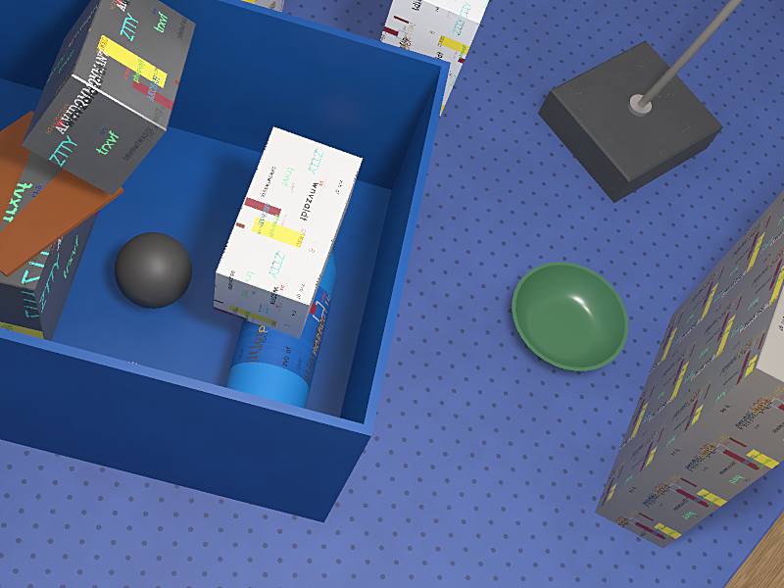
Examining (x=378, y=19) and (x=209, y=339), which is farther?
(x=378, y=19)

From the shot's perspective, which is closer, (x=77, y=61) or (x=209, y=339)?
(x=77, y=61)

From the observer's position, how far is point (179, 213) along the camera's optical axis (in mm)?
1009

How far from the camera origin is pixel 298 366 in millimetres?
908

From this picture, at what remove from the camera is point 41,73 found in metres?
1.01

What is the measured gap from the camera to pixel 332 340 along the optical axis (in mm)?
986

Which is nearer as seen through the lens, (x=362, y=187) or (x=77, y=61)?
(x=77, y=61)

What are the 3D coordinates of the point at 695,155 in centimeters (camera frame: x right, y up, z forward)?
(27.4, 12.5, 115.4)

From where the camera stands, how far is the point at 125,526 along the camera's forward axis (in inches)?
34.91

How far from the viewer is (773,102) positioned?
1209mm

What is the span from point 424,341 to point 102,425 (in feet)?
0.91

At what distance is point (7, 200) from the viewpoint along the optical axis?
34.66 inches

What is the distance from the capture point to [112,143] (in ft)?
2.75

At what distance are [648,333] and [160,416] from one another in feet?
1.44

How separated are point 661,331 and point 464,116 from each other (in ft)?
0.83

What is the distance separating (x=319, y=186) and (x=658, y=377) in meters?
0.32

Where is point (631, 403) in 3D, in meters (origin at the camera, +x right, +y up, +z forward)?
(0.192, -0.087, 1.021)
